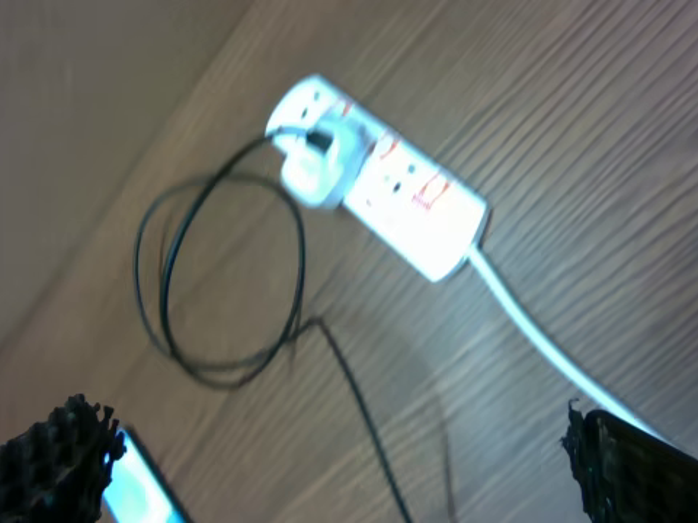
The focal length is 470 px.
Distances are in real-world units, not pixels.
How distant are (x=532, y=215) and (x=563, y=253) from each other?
0.03m

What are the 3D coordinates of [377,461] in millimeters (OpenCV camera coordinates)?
(23, 160, 377)

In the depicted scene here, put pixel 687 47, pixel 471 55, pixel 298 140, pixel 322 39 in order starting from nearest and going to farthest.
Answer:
1. pixel 687 47
2. pixel 471 55
3. pixel 298 140
4. pixel 322 39

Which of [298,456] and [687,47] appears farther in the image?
[298,456]

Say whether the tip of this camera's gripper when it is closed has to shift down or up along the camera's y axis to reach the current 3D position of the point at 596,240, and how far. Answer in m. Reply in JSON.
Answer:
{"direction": "up", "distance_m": 0.049}

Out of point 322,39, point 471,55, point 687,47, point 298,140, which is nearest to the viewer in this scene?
point 687,47

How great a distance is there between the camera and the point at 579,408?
317 millimetres

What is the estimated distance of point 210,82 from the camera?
48.1cm

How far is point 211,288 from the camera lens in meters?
0.46

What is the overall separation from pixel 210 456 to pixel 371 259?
0.814 ft

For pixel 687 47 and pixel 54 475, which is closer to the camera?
pixel 54 475

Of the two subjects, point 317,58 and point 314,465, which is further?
point 317,58

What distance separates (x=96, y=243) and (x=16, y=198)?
104mm

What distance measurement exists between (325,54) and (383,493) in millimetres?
377

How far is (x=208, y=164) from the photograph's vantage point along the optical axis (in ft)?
1.56

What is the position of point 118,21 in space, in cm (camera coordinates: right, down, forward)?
(-19.3, -20.2, 39.2)

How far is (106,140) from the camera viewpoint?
0.47 m

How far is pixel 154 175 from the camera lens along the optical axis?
50.7cm

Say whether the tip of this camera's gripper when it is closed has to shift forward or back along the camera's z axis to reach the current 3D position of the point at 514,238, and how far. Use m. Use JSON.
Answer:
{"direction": "forward", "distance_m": 0.248}

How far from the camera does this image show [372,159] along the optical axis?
36.4cm

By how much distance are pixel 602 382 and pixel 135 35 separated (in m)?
0.46

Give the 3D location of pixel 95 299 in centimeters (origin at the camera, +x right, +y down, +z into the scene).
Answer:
(-28.8, 4.4, 53.6)

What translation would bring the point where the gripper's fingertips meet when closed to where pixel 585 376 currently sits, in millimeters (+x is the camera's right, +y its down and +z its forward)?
(159, 43, 220)

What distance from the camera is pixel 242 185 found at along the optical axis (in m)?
0.45

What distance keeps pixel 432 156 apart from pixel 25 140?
35.5 centimetres

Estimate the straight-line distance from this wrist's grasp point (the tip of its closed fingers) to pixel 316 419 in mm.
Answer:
325

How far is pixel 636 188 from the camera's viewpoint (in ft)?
1.03
